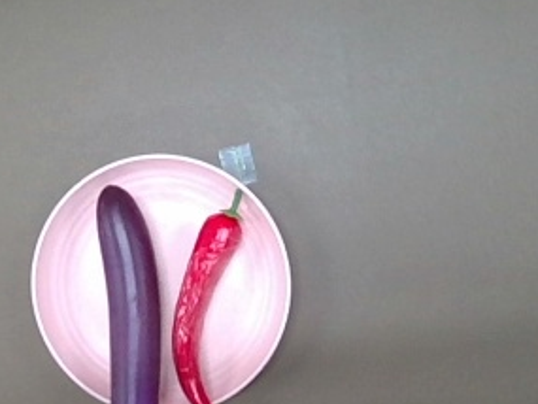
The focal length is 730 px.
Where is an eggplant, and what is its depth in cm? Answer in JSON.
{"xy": [129, 259], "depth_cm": 52.6}
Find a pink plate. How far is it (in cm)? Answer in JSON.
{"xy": [178, 191], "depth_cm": 55.6}
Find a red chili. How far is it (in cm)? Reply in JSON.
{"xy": [221, 231], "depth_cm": 53.2}
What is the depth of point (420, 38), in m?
0.528
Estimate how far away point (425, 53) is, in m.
0.528
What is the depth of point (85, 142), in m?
0.570
